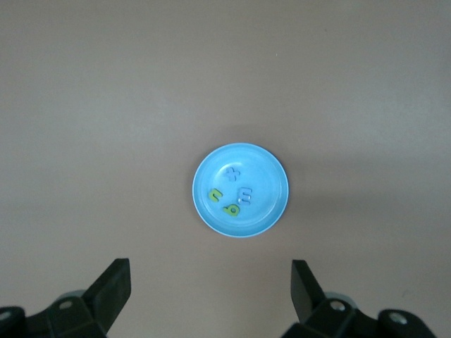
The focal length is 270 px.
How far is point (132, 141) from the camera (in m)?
0.59
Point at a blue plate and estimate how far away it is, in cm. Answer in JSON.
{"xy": [205, 204], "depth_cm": 59.1}
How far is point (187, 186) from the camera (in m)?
0.60
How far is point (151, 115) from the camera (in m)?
0.58
